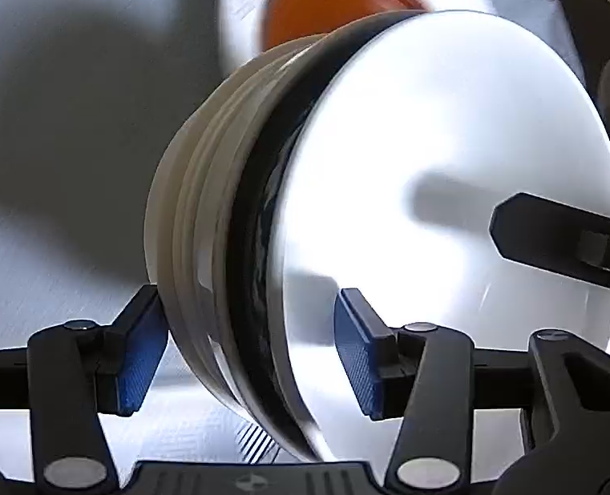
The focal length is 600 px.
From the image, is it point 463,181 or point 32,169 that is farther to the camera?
point 32,169

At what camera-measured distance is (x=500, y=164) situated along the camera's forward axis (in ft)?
0.580

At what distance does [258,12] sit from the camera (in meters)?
0.292

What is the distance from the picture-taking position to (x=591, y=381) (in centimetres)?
8.9

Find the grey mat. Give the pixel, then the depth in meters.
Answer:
[36,70], 0.248 meters

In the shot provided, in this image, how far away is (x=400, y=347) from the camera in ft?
0.363

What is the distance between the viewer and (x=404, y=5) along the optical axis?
1.177 feet

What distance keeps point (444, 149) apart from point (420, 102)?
17mm

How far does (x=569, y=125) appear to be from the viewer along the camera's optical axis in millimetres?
166

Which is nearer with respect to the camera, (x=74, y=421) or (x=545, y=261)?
(x=74, y=421)

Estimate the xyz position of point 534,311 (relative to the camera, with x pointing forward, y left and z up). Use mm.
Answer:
(186, -74, -22)

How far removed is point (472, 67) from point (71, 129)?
7.19 inches

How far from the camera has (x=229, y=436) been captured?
273 mm

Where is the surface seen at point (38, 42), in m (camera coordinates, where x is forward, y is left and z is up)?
(0.249, 0.124, 0.093)

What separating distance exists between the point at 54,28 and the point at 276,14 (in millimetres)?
117

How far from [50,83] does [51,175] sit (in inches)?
1.72

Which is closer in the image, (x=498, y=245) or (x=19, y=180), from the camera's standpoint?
(x=498, y=245)

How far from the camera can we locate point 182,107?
286mm
